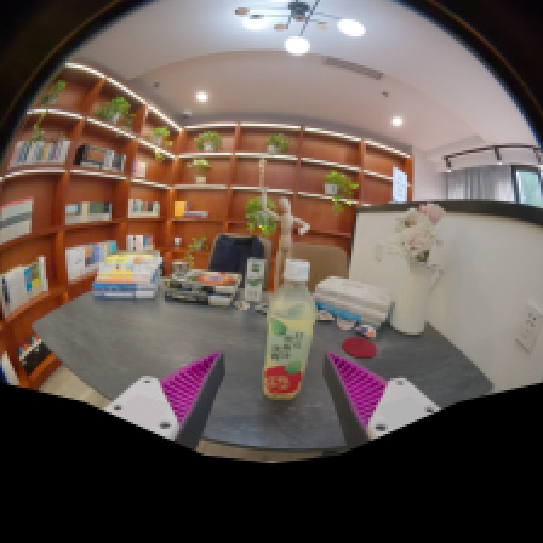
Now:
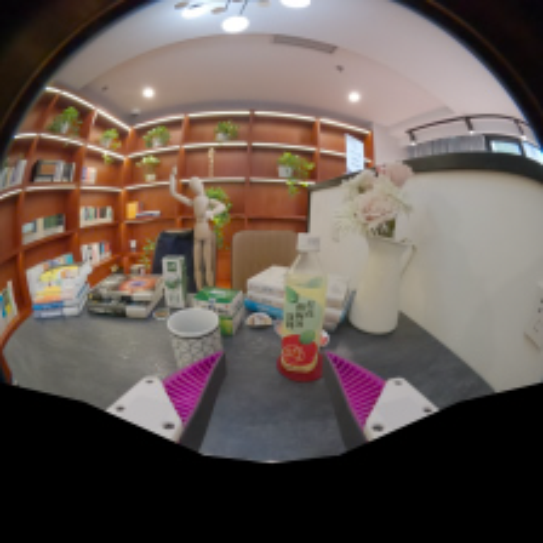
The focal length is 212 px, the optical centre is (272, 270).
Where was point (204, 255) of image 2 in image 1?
[284, 262]
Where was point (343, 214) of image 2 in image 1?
[394, 242]
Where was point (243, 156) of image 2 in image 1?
[292, 169]
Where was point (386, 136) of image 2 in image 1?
[424, 161]
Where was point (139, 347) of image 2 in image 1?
[230, 329]
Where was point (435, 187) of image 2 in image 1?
[460, 225]
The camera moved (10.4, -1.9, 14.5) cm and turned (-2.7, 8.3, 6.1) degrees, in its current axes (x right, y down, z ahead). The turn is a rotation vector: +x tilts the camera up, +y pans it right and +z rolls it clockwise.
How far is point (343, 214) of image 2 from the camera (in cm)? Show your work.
Match in image 1: (394, 242)
Lens distortion: too large to triangulate
Depth ≈ 40.9 cm
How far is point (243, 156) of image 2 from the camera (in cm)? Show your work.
Match in image 1: (292, 169)
Lens distortion: too large to triangulate
Depth ≈ 224.6 cm
